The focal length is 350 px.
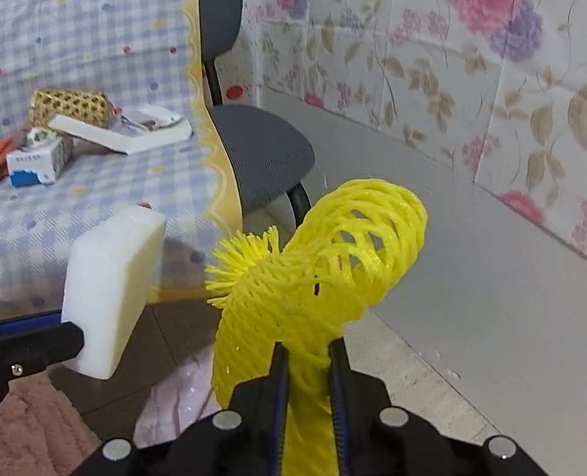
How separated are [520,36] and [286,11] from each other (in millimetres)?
552

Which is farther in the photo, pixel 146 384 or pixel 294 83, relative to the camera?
pixel 294 83

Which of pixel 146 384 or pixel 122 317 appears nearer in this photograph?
pixel 122 317

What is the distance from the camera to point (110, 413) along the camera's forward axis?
574mm

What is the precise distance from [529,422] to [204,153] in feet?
2.189

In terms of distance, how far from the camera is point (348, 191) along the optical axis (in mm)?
132

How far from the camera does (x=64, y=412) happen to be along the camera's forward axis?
233mm

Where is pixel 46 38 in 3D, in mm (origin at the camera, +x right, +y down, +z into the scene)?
(-423, -355, 425)

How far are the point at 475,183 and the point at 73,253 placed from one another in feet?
1.636

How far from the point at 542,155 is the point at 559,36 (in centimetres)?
15.8

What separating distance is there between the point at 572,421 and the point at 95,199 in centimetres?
72.2

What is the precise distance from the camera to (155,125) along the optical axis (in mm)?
475

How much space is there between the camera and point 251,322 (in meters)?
0.134

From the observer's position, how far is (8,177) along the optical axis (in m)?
0.354

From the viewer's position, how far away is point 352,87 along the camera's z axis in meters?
0.625

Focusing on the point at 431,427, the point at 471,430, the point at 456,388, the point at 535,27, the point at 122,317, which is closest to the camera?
the point at 431,427

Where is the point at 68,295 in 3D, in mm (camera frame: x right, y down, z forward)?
(-102, 23, 135)

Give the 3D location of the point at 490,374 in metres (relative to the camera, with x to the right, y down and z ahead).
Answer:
(0.352, 0.239, 0.529)

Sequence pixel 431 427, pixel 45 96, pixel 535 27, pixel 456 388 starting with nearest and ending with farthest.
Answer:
pixel 431 427, pixel 535 27, pixel 45 96, pixel 456 388

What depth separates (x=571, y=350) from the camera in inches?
14.76

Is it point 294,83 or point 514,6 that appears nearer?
point 514,6

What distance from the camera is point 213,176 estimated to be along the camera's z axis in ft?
1.074

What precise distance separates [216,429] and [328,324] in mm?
50
